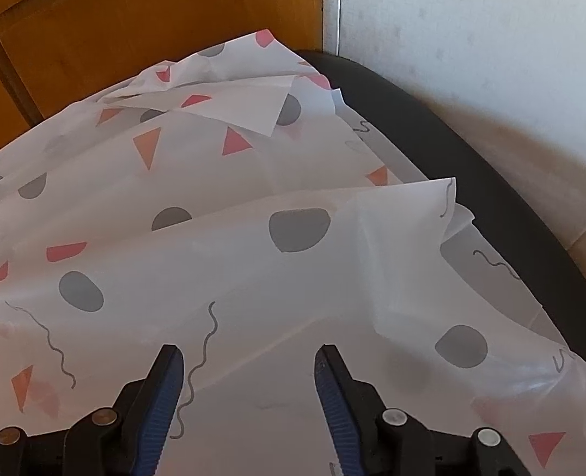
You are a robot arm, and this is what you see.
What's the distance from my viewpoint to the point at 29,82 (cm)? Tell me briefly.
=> I'd say 24.3 cm.
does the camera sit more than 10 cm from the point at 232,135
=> Yes
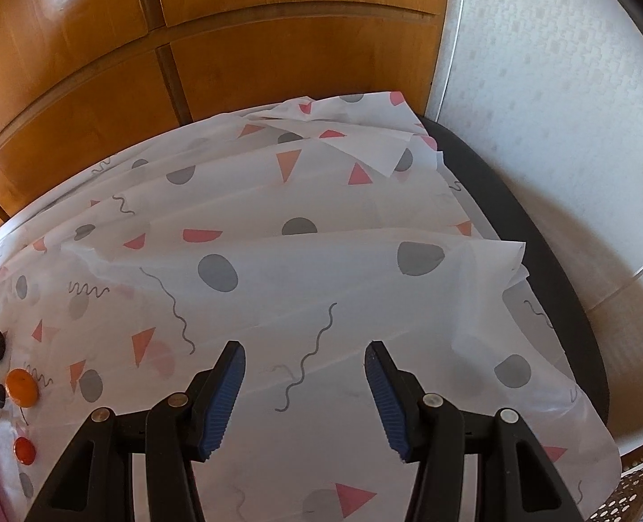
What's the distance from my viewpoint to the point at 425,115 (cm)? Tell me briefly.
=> I'd say 43.2 cm.
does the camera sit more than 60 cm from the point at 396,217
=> No
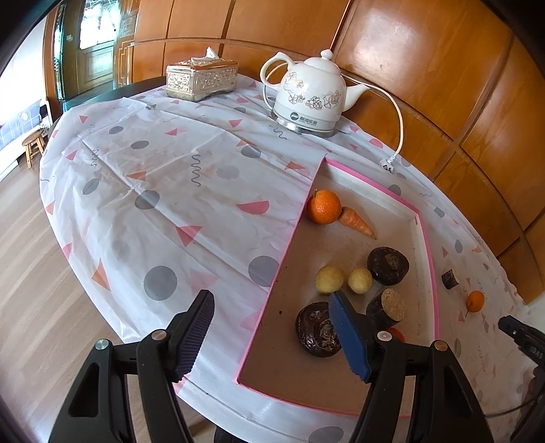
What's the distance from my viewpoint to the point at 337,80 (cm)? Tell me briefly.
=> I'd say 32.0 cm.
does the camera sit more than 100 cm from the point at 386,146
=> No
